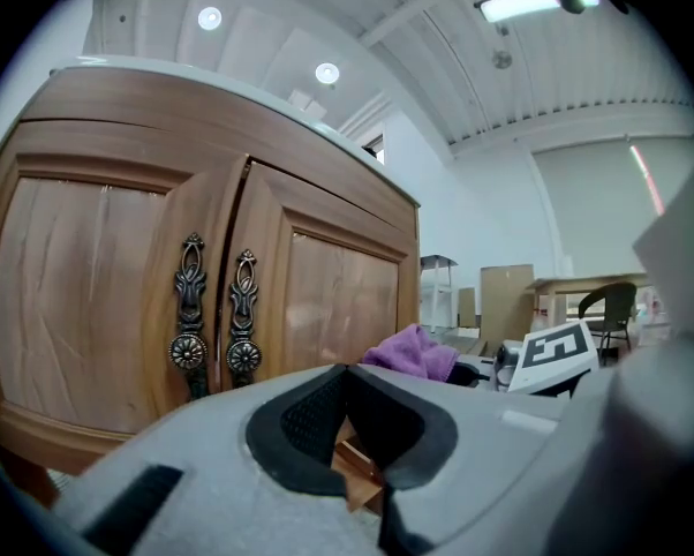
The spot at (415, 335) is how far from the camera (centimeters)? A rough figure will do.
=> 19cm from the camera.
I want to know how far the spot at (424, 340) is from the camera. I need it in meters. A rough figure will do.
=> 0.20m, roughly.
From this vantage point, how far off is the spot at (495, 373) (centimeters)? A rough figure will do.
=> Approximately 13cm.
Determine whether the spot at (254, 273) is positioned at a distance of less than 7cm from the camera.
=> No.
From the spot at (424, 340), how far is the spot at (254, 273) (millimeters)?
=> Estimated: 198mm.
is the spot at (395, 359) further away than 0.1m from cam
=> Yes.
